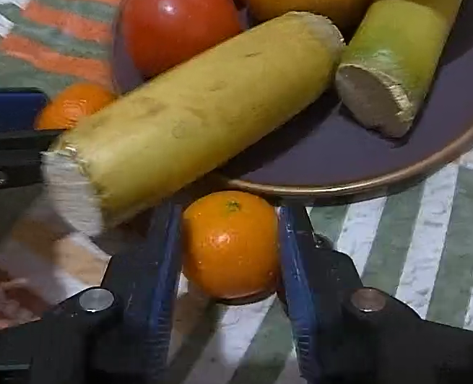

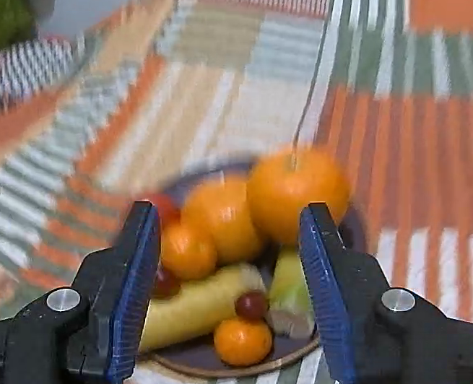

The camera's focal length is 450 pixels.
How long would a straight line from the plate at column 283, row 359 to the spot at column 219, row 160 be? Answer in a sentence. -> Measured in 3D, the distance from the plate at column 283, row 359 to the spot at column 219, row 160 is 216 mm.
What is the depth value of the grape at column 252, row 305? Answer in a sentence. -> Along the camera's viewing axis, the grape at column 252, row 305 is 261 mm out.
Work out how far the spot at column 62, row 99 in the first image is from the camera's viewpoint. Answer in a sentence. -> Seen from the camera, the spot at column 62, row 99 in the first image lies at a depth of 163 mm.
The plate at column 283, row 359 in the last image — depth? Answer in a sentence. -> The camera is separated from the plate at column 283, row 359 in the last image by 260 mm.
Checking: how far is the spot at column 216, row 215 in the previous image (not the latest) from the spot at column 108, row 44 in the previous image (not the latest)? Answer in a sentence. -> The vector from the spot at column 216, row 215 in the previous image (not the latest) to the spot at column 108, row 44 in the previous image (not the latest) has a length of 138 mm.
